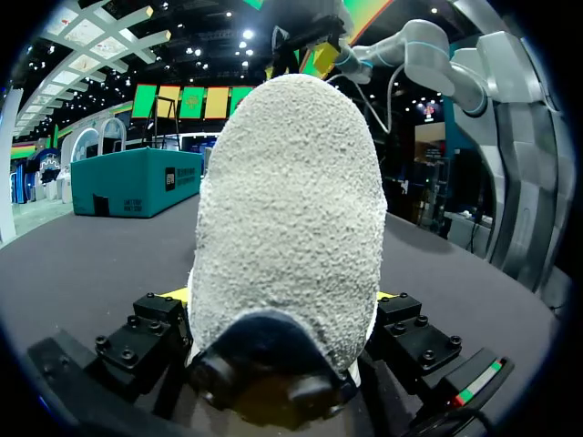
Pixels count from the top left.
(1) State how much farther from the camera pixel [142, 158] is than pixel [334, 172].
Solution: 0.231 metres
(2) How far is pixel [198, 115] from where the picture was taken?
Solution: 4.555 metres
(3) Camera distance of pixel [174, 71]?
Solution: 3.755 metres
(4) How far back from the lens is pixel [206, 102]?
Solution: 4.541 metres
